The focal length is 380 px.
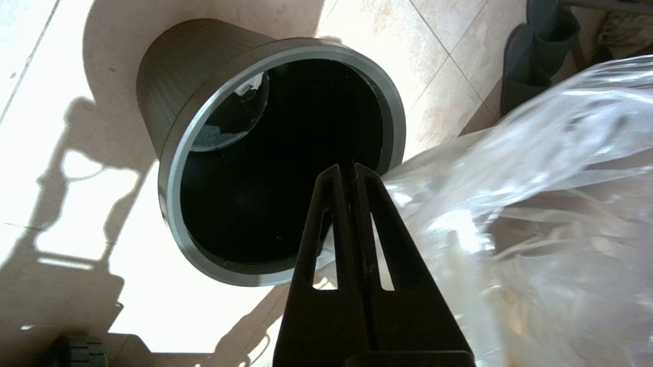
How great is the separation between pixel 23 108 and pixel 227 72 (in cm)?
35.2

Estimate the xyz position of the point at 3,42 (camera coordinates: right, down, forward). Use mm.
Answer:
(-366, -160, 414)

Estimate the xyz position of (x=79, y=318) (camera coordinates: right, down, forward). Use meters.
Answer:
(-0.423, 0.231, 0.615)

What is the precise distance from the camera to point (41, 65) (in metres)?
0.442

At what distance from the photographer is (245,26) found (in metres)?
0.559

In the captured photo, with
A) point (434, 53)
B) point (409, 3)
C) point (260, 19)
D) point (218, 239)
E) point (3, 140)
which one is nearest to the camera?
point (218, 239)

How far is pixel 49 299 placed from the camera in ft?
1.874

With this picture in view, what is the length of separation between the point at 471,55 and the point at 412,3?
221 millimetres

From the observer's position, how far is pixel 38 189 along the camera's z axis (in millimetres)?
496

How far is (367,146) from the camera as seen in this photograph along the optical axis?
43.0 centimetres

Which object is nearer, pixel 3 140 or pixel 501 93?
pixel 3 140

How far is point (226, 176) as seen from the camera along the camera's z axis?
54.3 cm

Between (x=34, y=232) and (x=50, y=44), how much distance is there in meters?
0.264

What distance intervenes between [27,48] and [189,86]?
0.848ft

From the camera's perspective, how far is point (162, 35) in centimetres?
49.3

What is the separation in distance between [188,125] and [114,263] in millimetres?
467

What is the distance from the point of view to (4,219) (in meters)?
0.489

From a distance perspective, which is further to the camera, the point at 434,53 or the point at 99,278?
the point at 434,53

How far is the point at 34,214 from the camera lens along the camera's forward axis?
1.663 ft

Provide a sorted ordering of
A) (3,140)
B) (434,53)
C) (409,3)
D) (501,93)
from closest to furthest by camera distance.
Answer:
(3,140) < (409,3) < (434,53) < (501,93)

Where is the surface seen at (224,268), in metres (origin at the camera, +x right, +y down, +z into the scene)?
(-0.097, 0.079, 0.345)

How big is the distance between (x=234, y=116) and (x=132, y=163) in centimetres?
16.9

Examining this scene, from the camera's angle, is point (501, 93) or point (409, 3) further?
point (501, 93)
